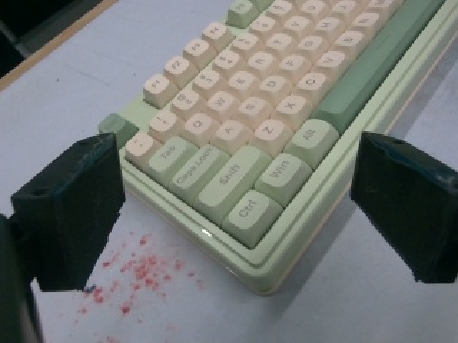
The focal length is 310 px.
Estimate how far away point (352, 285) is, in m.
0.129
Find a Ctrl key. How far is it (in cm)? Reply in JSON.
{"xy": [249, 219], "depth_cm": 13.0}
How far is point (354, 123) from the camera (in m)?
0.150
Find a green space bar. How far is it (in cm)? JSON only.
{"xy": [338, 109], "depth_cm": 14.9}
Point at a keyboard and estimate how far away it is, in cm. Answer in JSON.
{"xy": [298, 75], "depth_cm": 17.3}
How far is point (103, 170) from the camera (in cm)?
9.1
